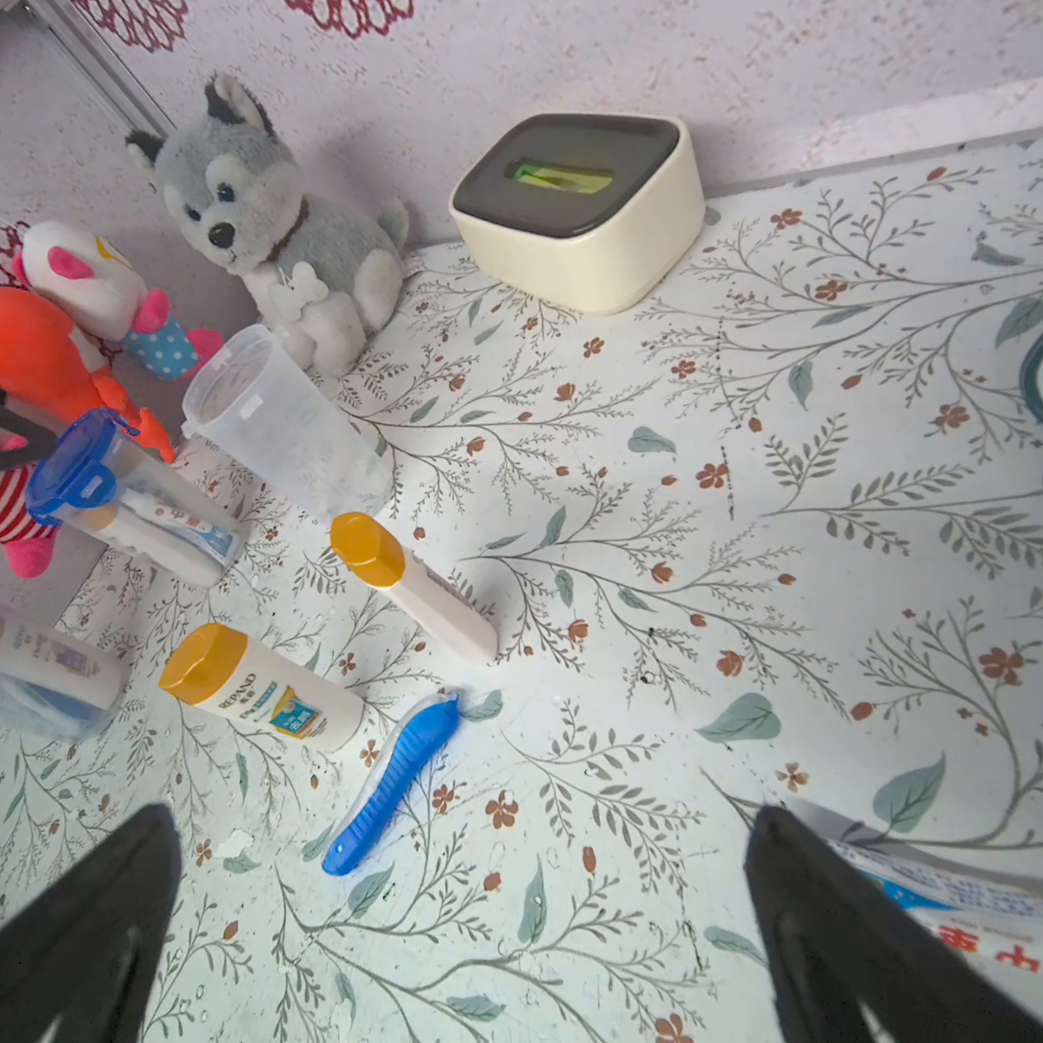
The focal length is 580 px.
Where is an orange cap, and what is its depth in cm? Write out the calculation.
Position in the image: (375, 555)
Edges: (337, 518), (400, 581)
Apparent size = √((400 - 337)² + (581 - 518)²) = 89 px
Physical size ≈ 4.2 cm
Distance = focal length · physical size / apparent size = 580 · 4.2 / 89 = 27.4 cm
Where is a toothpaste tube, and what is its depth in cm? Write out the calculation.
Position in the image: (995, 921)
Edges: (1001, 963), (1020, 889)
Apparent size = √((1020 - 1001)² + (963 - 889)²) = 76 px
Physical size ≈ 2.4 cm
Distance = focal length · physical size / apparent size = 580 · 2.4 / 76 = 18.3 cm
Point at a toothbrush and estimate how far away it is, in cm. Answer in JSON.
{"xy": [421, 733], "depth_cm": 32.1}
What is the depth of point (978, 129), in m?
0.37
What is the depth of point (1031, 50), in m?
0.34
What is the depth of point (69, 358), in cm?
59.3
